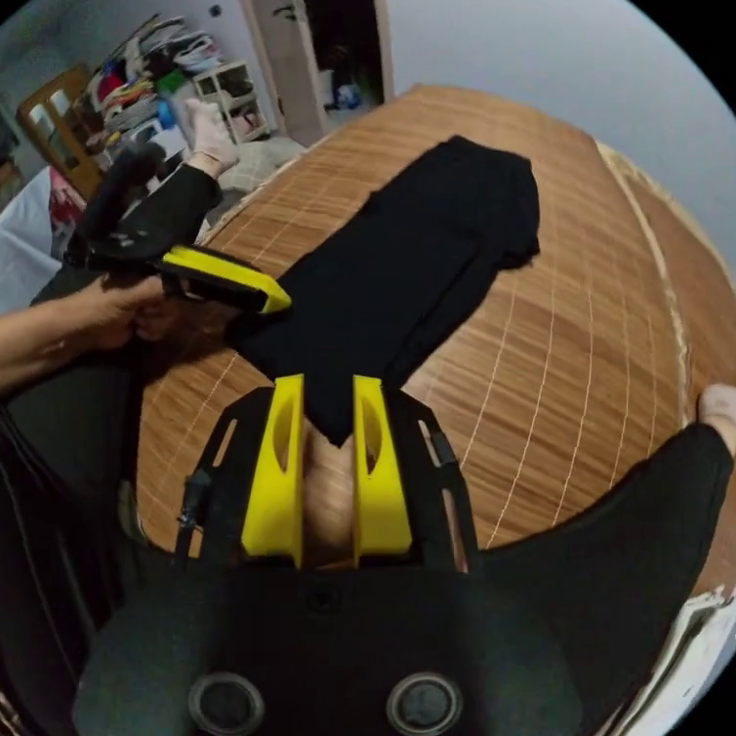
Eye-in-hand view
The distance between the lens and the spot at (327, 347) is 264 millimeters.
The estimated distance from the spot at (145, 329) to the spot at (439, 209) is 391 millimeters.
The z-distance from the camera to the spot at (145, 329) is 195 millimeters.
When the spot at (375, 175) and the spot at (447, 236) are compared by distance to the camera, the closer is the spot at (447, 236).
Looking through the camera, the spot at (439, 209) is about 353 millimeters away.
